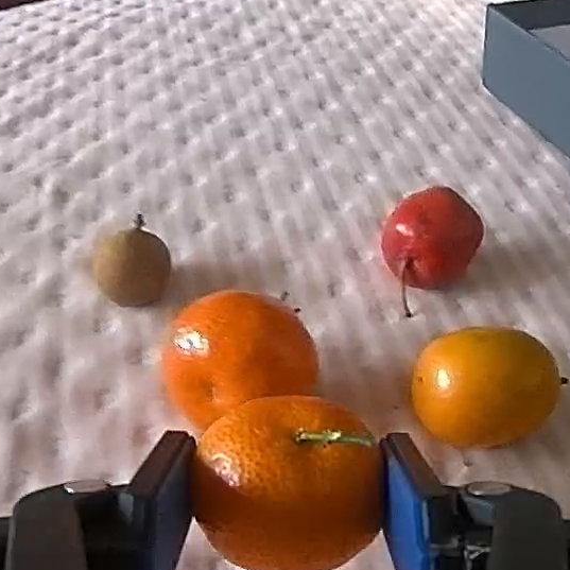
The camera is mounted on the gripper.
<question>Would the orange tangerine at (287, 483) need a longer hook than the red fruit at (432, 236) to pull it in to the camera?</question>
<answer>no</answer>
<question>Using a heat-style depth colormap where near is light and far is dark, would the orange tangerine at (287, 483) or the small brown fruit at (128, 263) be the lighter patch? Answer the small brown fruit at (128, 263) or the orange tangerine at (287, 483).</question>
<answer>the orange tangerine</answer>
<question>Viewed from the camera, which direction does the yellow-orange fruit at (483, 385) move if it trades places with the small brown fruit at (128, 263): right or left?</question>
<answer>left</answer>
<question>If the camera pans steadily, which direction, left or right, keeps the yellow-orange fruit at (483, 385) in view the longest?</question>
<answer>right</answer>
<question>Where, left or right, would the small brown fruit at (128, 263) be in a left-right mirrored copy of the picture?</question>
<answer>right</answer>
